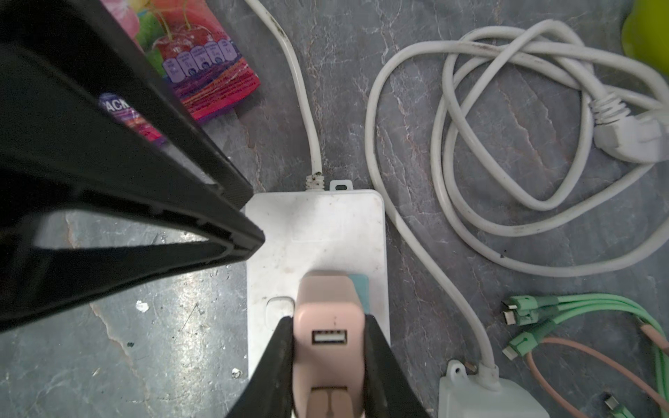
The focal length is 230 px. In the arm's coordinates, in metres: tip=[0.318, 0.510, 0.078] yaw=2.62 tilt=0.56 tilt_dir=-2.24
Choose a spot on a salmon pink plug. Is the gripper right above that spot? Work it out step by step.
Salmon pink plug: pixel (327, 303)
Going straight down, the gripper lands at: (330, 335)
Offset right in the picture ≈ -0.002 m
Offset up in the picture ≈ 0.016 m
Picture right, in the arm's axes = (cos(yaw), sin(yaw)) = (cos(2.62), sin(2.62)) = (-0.867, 0.498)
Picture up, in the arm's axes = (-sin(yaw), cos(yaw)) = (-0.498, -0.867)
Move = offset right × picture right + offset up × picture up = -0.002 × (-0.867, 0.498) + 0.016 × (-0.498, -0.867) = (-0.006, -0.015) m
Target = tip + move = (0.318, 0.510) + (-0.006, -0.015) = (0.312, 0.495) m
Distance to move = √((-0.006)² + (-0.015)²) = 0.016 m
Lined up (within 0.02 m)? 0.016 < 0.02, so yes
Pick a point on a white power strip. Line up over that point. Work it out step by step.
White power strip: pixel (315, 224)
Going straight down, the gripper lands at: (330, 335)
Offset right in the picture ≈ -0.006 m
Offset up in the picture ≈ 0.042 m
Picture right, in the arm's axes = (cos(yaw), sin(yaw)) = (cos(2.62), sin(2.62)) = (-0.867, 0.498)
Picture up, in the arm's axes = (-sin(yaw), cos(yaw)) = (-0.498, -0.867)
Move = offset right × picture right + offset up × picture up = -0.006 × (-0.867, 0.498) + 0.042 × (-0.498, -0.867) = (-0.016, -0.039) m
Target = tip + move = (0.318, 0.510) + (-0.016, -0.039) = (0.302, 0.471) m
Distance to move = √((-0.016)² + (-0.039)²) = 0.042 m
Lined up before the move (within 0.02 m)? 0.042 ≥ 0.02, so no
